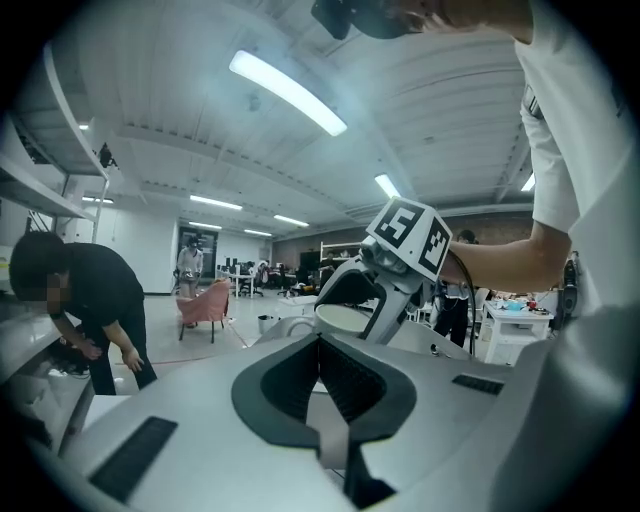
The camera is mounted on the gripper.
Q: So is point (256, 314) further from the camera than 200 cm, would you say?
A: yes
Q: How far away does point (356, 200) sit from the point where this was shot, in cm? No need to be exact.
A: 381 cm
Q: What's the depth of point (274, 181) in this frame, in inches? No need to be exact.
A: 104 in
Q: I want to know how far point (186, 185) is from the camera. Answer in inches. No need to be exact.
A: 110 in
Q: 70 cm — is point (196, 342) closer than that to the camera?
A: no
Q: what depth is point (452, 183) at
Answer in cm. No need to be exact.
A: 233 cm
